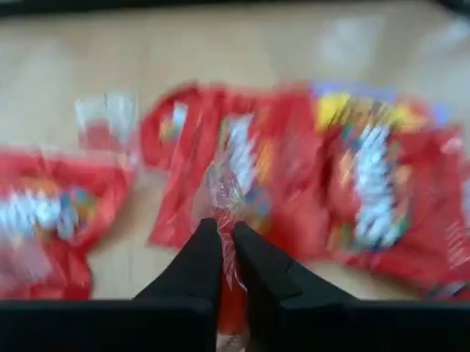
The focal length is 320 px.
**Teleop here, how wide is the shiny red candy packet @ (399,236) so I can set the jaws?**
5.1 cm

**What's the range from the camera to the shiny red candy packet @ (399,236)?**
12.1 cm

